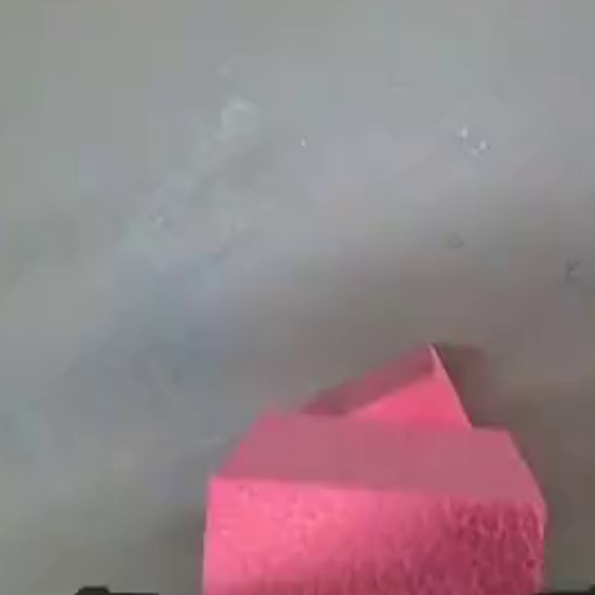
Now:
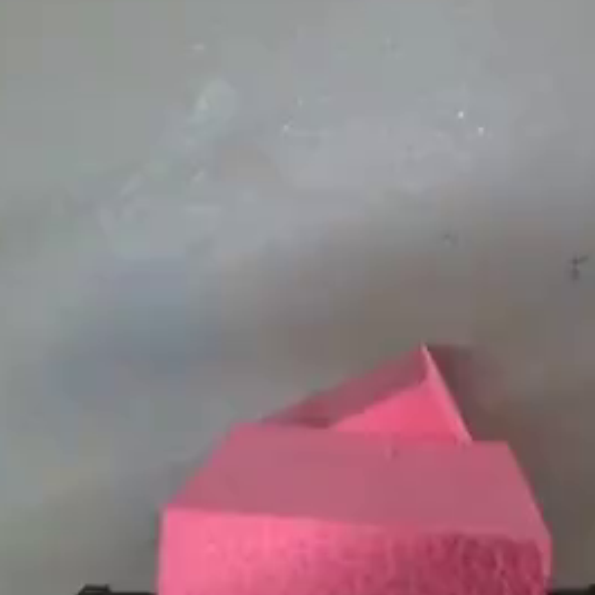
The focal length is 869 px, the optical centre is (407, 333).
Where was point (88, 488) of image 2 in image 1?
[117, 482]
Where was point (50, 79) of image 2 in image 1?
[85, 100]
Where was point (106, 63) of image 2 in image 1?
[137, 86]
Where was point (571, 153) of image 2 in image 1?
[568, 168]
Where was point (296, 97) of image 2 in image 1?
[313, 116]
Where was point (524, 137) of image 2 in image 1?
[524, 153]
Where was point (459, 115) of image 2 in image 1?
[464, 133]
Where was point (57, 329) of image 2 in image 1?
[89, 333]
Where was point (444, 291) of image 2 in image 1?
[450, 297]
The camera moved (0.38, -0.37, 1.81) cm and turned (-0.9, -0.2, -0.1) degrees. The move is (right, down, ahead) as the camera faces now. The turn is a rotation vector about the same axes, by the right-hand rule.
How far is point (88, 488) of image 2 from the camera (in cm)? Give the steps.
Match in image 1: (117, 482)
Lens distortion: small
Without the rotation = (117, 482) rotated by (0.9, 0.2, 0.1) degrees = (121, 467)
Shift in x = 121 − 88 = 33 px
Pixels from centre = 121 − 407 = -286 px
Depth = (focal length × move right − pixels from centre × move ahead) ÷ shift = (869 × 0.38 − (-286) × 1.81) ÷ 33 = (330.22 − (-517.66)) ÷ 33 = 847.88 ÷ 33 = 25.7 cm
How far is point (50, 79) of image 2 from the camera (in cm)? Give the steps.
Match in image 1: (85, 100)
Lens distortion: small
Without the rotation = (85, 100) rotated by (0.9, 0.2, 0.1) degrees = (87, 85)
Shift in x = 87 − 50 = 37 px
Pixels from centre = 87 − 407 = -320 px
Depth = (focal length × move right − pixels from centre × move ahead) ÷ shift = (869 × 0.38 − (-320) × 1.81) ÷ 37 = (330.22 − (-579.2)) ÷ 37 = 909.42 ÷ 37 = 24.6 cm
